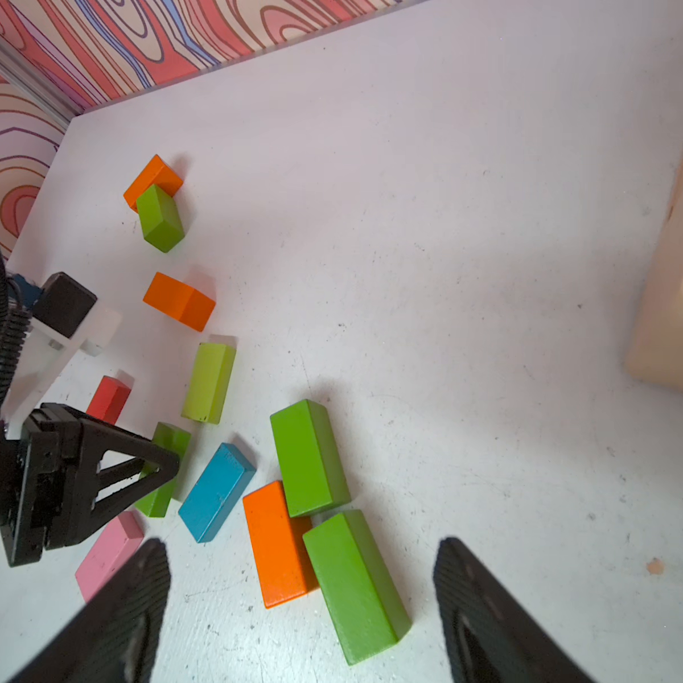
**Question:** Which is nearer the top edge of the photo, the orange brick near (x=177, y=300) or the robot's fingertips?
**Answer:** the orange brick near (x=177, y=300)

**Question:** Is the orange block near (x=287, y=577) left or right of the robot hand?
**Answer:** left

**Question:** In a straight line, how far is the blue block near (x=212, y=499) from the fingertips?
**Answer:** 0.200 m

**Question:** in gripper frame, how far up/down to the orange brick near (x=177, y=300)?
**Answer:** down by 0.032 m

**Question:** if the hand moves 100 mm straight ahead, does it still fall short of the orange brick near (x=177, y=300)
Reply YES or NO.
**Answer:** YES

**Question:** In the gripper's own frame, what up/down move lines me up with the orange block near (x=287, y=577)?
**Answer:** down by 0.120 m

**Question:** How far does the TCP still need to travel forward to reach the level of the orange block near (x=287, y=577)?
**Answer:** 0.075 m

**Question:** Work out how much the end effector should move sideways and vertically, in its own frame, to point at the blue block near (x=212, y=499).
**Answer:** left by 0.069 m / down by 0.130 m

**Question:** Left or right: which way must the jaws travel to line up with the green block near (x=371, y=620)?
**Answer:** right

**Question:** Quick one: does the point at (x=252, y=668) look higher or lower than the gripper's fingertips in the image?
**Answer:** lower

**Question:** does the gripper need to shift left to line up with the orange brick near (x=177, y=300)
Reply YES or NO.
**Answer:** YES

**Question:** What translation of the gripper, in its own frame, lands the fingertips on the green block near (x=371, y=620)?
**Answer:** right by 0.032 m / down by 0.113 m / forward by 0.050 m

